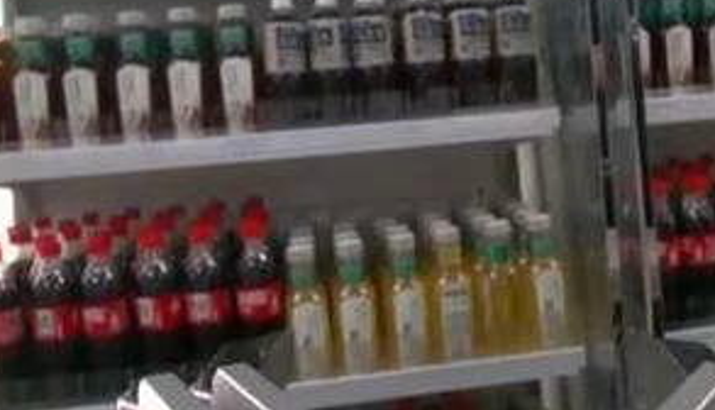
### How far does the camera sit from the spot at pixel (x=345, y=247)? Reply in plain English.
The camera is 117.9 cm from the spot at pixel (x=345, y=247).

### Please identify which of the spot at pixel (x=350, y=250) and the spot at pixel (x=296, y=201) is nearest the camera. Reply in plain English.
Going with the spot at pixel (x=350, y=250).

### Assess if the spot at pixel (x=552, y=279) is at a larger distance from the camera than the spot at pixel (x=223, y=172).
no

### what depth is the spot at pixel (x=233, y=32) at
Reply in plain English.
The spot at pixel (x=233, y=32) sits about 118.5 cm away.

